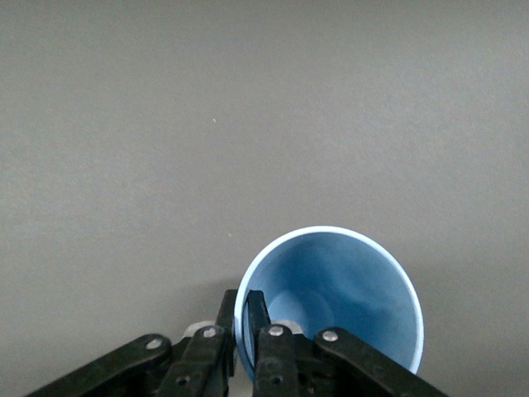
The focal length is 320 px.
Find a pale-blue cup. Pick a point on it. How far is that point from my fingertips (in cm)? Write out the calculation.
Where the fingertips would meet: at (246, 323), depth ≈ 16.4 cm
Pale-blue cup: at (322, 277), depth ≈ 19.7 cm
Forward = object depth − fingertip depth = 19.7 − 16.4 = 3.3 cm
Right of the fingertips ≈ 4.5 cm
Down from the fingertips ≈ -1.6 cm
Total distance = √(forward² + right² + down²) = √(3.3² + 4.5² + (-1.6)²) = 5.8 cm
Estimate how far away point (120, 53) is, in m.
0.245
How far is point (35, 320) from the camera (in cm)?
22.0
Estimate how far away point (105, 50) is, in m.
0.244
